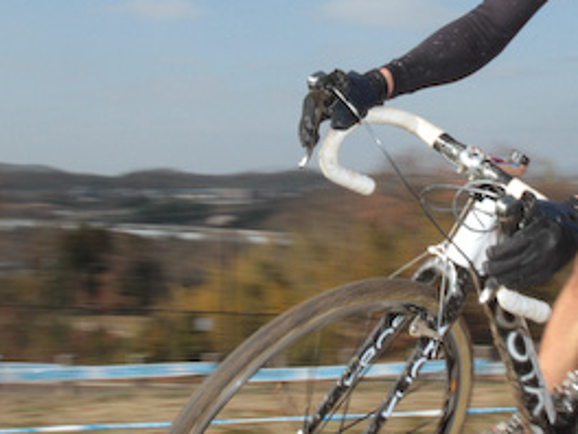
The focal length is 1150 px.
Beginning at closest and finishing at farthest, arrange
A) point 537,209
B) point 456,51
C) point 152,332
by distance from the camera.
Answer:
point 537,209
point 456,51
point 152,332

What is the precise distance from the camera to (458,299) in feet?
10.0

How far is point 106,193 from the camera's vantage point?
42.5 metres

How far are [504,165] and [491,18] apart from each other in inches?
33.8

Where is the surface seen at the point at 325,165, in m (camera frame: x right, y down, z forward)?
(0.10, -0.13, 3.00)

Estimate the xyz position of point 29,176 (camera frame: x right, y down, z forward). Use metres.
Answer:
(-15.29, -2.49, 70.94)

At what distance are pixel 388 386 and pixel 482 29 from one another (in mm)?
1248

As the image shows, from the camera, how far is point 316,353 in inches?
112

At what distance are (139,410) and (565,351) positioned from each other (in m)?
2.69

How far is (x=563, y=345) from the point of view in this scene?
12.0 ft

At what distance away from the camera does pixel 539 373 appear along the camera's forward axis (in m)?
3.39

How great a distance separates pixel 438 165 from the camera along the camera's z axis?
3045mm

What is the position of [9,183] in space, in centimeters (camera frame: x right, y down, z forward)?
(-1653, -212, 7143)

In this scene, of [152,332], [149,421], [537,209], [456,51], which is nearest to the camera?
[537,209]

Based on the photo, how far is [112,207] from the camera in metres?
45.6

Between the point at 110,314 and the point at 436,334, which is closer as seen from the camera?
the point at 436,334

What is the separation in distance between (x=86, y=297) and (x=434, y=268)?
212ft

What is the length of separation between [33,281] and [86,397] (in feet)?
200

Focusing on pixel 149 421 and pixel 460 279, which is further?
pixel 149 421

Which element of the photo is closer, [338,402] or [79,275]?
[338,402]

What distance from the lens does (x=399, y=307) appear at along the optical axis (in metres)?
2.98

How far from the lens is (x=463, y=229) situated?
3.07m

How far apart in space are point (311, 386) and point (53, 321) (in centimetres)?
6201
